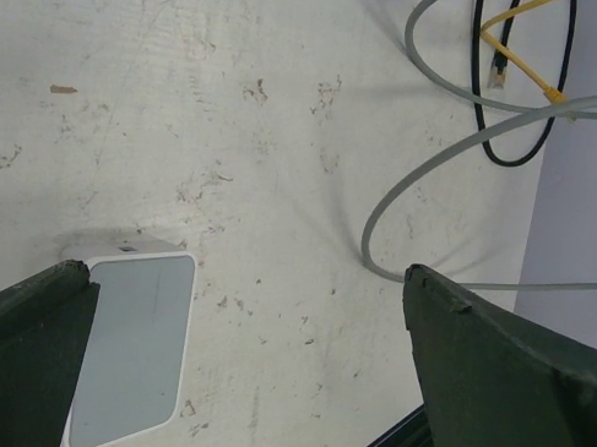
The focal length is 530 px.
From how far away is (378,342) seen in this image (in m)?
0.52

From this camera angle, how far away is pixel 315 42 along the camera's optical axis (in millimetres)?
352

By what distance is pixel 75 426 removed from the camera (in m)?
0.25

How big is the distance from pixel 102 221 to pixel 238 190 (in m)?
0.09

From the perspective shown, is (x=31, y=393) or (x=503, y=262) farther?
(x=503, y=262)

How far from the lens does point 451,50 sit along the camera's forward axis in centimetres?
49.8

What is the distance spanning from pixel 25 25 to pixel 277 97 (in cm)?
16.1

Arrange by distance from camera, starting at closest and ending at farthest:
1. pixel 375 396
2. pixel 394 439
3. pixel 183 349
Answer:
pixel 183 349 < pixel 375 396 < pixel 394 439

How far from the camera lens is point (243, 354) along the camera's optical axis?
1.217 feet

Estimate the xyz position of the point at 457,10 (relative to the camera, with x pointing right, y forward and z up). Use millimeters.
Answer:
(145, 489, 195)

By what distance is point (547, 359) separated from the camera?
0.08 meters

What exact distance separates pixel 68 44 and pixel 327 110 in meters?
0.20

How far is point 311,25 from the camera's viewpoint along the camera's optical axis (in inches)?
13.60

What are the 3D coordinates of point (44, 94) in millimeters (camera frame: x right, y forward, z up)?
(-112, 225, 57)

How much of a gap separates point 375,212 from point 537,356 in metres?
0.38

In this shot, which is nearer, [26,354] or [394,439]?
[26,354]

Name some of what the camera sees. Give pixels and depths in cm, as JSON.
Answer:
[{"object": "switch", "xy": [134, 347], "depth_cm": 26.9}]

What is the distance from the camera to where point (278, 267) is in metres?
0.38
